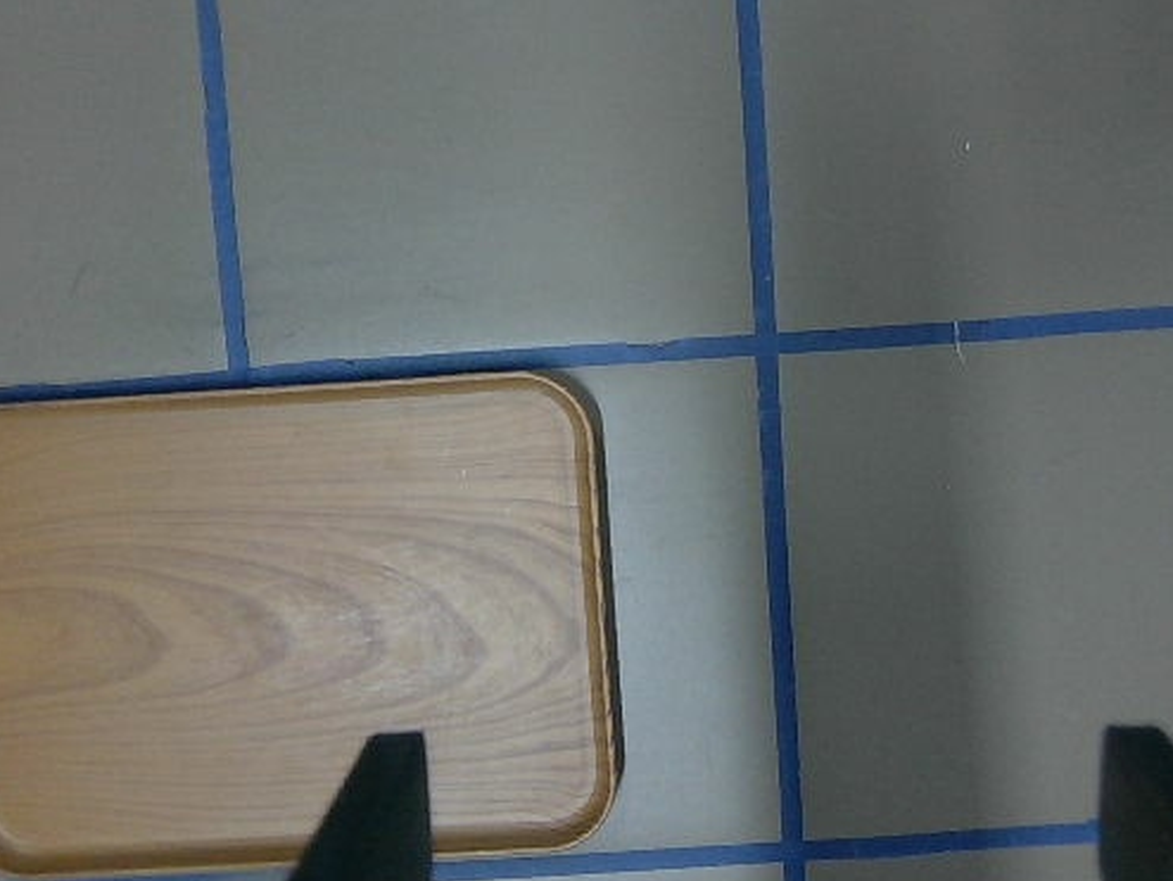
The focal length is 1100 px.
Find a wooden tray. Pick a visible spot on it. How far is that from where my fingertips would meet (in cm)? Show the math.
Where the fingertips would meet: at (756, 754), depth ≈ 16.0 cm
Wooden tray: at (264, 618), depth ≈ 51.2 cm
Ahead = object depth - fingertip depth = 51.2 - 16.0 = 35.2 cm
Right of the fingertips ≈ -20.3 cm
Down from the fingertips ≈ 6.5 cm
Straight-line distance = √(ahead² + right² + down²) = √(35.2² + (-20.3)² + 6.5²) = 41.2 cm
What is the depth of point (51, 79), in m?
0.50
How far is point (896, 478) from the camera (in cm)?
50.8
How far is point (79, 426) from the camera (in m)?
0.51
